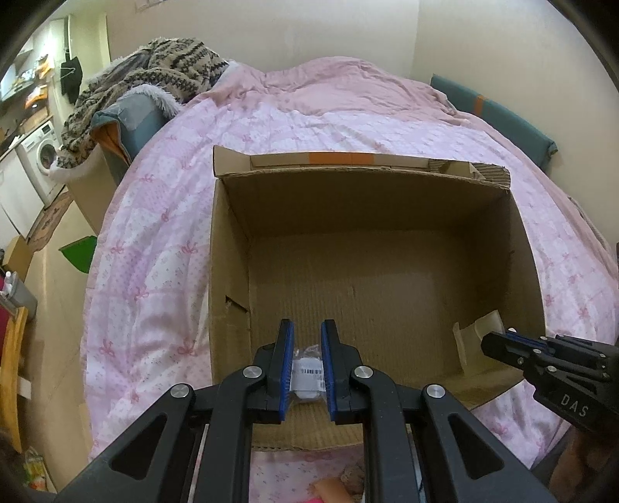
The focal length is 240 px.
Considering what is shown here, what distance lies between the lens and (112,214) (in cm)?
26.8

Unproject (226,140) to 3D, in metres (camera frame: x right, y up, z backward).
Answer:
(-0.178, 0.270, -0.453)

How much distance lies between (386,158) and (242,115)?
496 mm

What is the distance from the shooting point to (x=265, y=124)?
57.5 cm

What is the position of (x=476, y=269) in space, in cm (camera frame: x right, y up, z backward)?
(21.3, -0.8, -24.4)

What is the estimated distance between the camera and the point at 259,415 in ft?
0.211

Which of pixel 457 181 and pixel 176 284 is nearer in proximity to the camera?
pixel 457 181

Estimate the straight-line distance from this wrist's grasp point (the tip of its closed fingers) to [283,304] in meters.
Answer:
0.106

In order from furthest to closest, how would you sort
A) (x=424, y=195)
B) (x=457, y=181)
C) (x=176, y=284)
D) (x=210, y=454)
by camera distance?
(x=176, y=284)
(x=424, y=195)
(x=457, y=181)
(x=210, y=454)

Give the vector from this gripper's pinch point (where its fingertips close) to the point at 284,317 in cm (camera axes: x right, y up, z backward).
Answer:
(-2.2, -1.9, -9.9)

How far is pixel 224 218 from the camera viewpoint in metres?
0.166

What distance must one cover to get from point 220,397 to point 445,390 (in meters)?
0.073

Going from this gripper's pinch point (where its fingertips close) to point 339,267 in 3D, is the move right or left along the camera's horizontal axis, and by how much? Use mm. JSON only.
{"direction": "right", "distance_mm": 34}

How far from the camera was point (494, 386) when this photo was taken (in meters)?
0.135

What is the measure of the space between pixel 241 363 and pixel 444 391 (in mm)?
154

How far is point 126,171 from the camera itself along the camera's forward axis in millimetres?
344

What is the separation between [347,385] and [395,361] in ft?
0.562

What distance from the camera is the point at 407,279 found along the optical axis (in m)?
0.247

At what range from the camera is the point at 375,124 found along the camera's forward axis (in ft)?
2.141

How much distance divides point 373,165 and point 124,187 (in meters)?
0.403

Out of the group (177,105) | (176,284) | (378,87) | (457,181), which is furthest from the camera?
(378,87)

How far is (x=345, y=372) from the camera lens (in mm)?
77

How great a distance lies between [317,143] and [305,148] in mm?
47

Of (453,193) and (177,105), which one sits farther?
(177,105)

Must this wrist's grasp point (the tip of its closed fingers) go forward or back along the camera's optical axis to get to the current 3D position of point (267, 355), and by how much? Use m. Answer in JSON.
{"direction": "back", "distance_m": 0.040}

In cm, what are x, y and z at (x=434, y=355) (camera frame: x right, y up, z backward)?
(13.8, -9.9, -21.7)

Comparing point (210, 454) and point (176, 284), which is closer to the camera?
point (210, 454)
